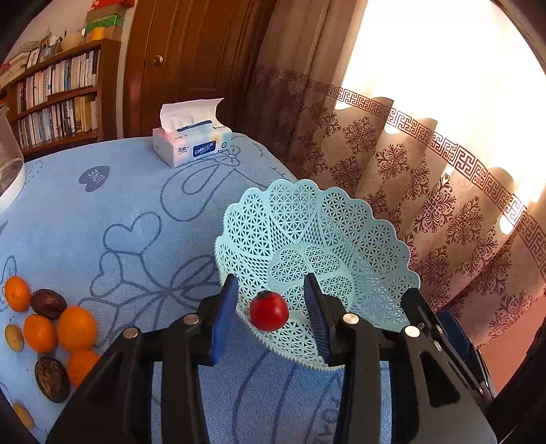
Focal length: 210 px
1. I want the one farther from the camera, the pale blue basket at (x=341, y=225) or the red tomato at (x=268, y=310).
pale blue basket
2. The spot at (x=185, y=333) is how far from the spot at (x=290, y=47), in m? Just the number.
1.046
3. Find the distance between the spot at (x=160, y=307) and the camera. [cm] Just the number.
16.0
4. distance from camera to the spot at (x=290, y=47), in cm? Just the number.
68.6
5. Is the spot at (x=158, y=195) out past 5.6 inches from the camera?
yes
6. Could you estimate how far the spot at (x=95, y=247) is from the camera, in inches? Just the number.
6.9
